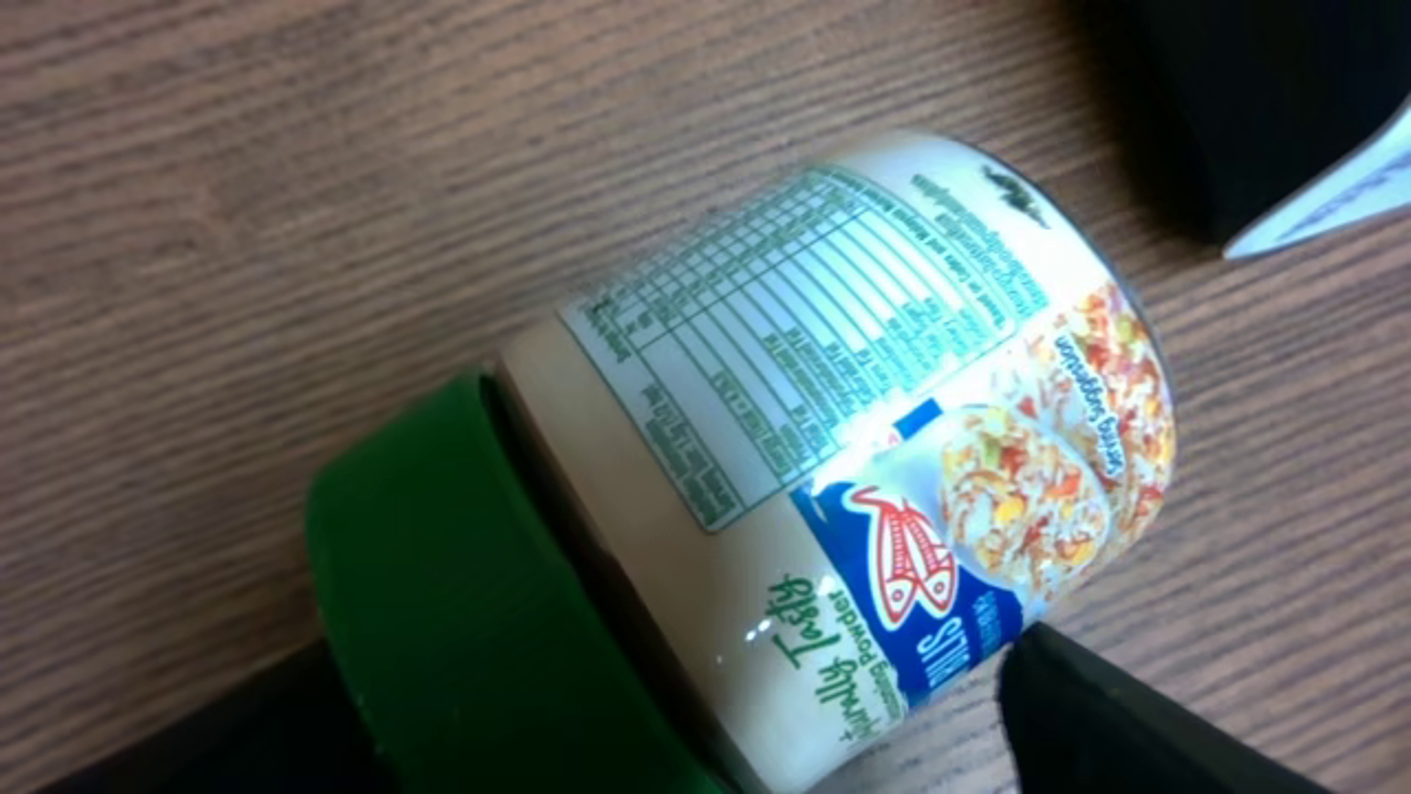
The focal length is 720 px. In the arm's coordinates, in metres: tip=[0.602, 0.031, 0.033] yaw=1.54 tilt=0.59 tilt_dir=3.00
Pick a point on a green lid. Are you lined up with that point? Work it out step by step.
Green lid: pixel (501, 698)
Where the gripper would land: (701, 652)
Error right in the picture ≈ -0.020 m
Error up in the picture ≈ 0.002 m
Picture right, in the arm's axes = (cos(yaw), sin(yaw)) = (cos(1.54), sin(1.54)) = (0.031, 1.000)
Picture up, in the arm's axes = (-sin(yaw), cos(yaw)) = (-1.000, 0.031)
Move = error right × picture right + error up × picture up = -0.020 × (0.031, 1.000) + 0.002 × (-1.000, 0.031) = (-0.003, -0.020) m
Target = tip + move = (0.602, 0.031) + (-0.003, -0.020) = (0.599, 0.011) m
Distance to move = √((-0.003)² + (-0.020)²) = 0.02022 m
Lined up (within 0.02 m)? 0.02022 ≥ 0.02, so no
